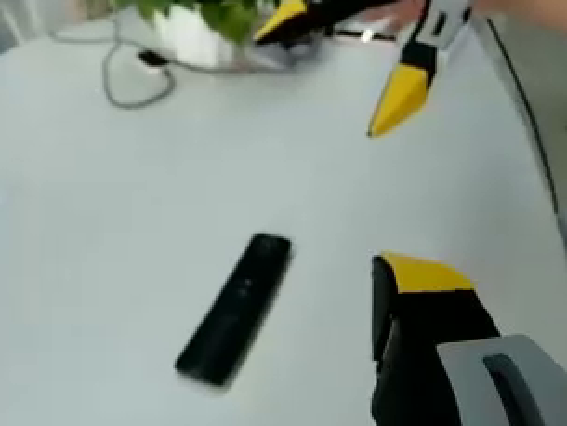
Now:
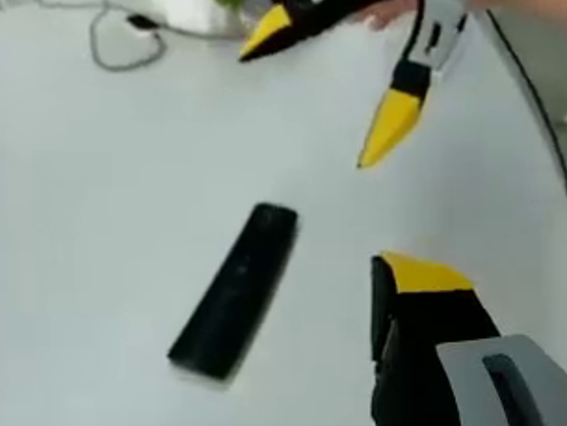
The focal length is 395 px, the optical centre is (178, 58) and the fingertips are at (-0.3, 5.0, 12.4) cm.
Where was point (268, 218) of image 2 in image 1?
[266, 246]
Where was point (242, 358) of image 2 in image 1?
[239, 365]
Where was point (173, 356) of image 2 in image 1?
[180, 366]
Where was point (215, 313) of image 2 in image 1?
[219, 327]
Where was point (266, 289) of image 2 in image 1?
[263, 306]
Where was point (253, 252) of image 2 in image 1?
[252, 276]
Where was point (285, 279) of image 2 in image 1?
[280, 298]
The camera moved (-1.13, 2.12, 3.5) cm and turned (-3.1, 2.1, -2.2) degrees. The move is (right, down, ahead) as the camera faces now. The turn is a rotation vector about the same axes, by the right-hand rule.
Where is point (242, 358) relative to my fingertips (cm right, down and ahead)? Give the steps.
Same point in image 1: (239, 365)
Lens distortion: significant, but it mostly cancels in the depth
Corrected for the turn = (239, 365) rotated by (3.1, -2.1, 2.2) degrees = (211, 333)
Shift in x = 211 - 242 = -31 px
Pixels from centre = 211 - 178 = 33 px
Depth = (focal length · move right - pixels from centre · move ahead) / shift = (395 · (-1.13) - 33 · 3.5) / (-31) = (-446.35 - 115.5) / (-31) = -561.85 / (-31) = 18.1 cm
Right of the camera ≈ 3.8 cm
Down from the camera ≈ 17.5 cm
From the fingertips = (right, down, depth) - fingertips = (3.8, 17.5, 18.1) - (-0.3, 5.0, 12.4) = (4.1, 12.5, 5.7) cm
Between the fingers? no
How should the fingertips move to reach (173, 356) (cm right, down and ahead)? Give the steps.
Same point in image 1: (180, 366)
Lens distortion: too large to triangulate
Estimated depth ≈ 17.6 cm
Right of the camera ≈ -0.3 cm
Down from the camera ≈ 16.7 cm
From the fingertips = (right, down, depth) - fingertips = (-0.3, 16.7, 17.6) - (-0.3, 5.0, 12.4) = (0.0, 11.7, 5.2) cm
Between the fingers? no
